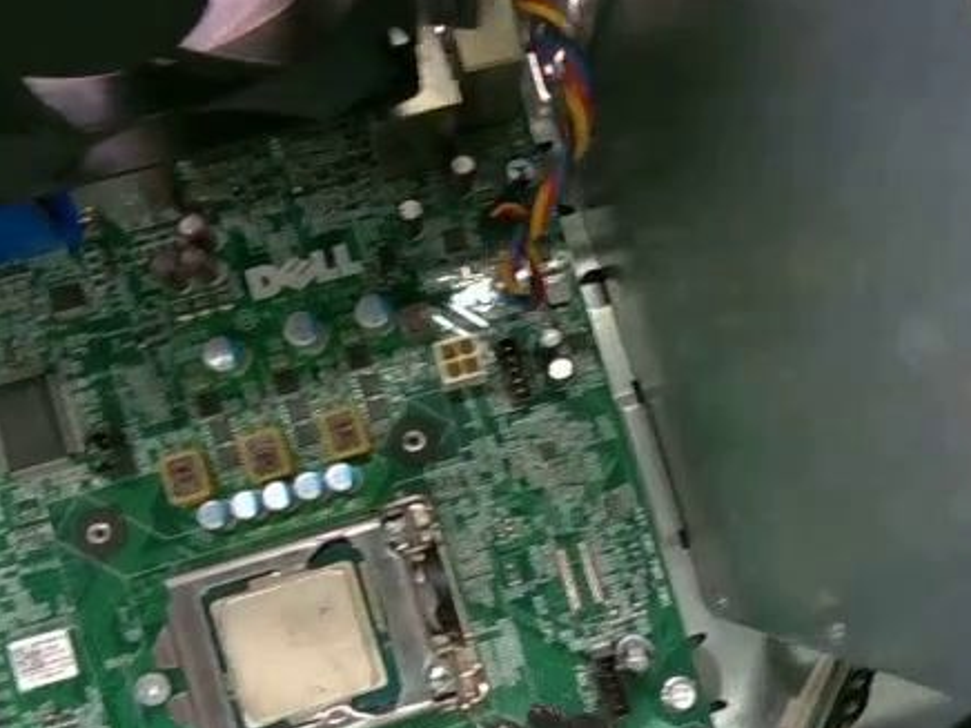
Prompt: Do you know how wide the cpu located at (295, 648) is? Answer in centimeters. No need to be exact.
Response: 3 centimeters

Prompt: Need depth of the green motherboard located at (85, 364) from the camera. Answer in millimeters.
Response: 207 millimeters

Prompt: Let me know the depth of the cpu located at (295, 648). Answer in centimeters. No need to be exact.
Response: 20 centimeters

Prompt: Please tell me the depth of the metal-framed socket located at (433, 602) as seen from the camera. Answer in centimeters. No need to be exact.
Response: 21 centimeters

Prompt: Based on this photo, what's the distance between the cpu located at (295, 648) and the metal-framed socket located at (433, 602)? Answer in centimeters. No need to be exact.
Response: 3 centimeters

